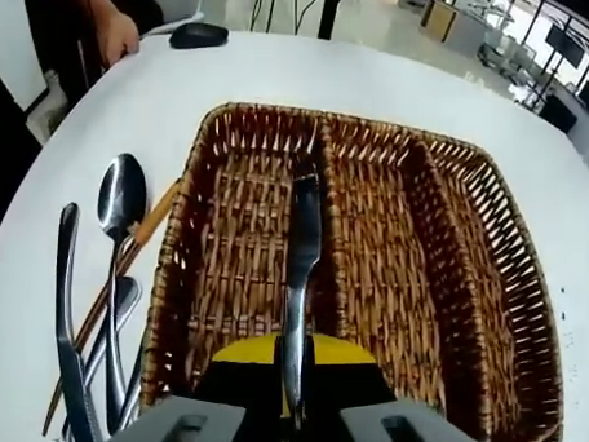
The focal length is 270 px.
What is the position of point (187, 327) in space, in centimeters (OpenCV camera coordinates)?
(-6.2, 6.3, 14.3)

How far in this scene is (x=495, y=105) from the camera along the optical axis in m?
0.412

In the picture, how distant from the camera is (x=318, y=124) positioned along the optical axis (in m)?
0.201

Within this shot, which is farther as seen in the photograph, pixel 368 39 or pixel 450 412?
pixel 368 39

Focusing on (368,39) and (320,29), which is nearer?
(320,29)

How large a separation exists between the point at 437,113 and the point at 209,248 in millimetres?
347

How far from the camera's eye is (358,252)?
18.6 cm

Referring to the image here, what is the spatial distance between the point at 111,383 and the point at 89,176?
0.576 ft

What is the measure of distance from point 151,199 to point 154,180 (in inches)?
0.79

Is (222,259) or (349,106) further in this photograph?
(349,106)

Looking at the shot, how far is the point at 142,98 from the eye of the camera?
0.864 feet

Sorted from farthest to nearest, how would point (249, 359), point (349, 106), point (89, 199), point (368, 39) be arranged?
point (368, 39) > point (349, 106) > point (89, 199) > point (249, 359)

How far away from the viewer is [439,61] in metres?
2.919

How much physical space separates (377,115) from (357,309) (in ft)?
0.755

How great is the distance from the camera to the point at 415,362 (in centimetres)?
14.5

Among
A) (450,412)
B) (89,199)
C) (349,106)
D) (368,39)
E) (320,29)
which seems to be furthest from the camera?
(368,39)

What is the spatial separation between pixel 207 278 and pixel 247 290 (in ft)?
0.087

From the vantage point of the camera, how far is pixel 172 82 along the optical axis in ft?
0.947

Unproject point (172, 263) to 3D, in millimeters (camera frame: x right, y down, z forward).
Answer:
(-58, 20, 121)

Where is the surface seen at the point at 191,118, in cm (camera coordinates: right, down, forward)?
(-10.5, -10.5, 25.2)

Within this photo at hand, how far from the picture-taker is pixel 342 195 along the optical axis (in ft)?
0.697

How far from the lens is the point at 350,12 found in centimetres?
348.3

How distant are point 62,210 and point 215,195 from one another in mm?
141
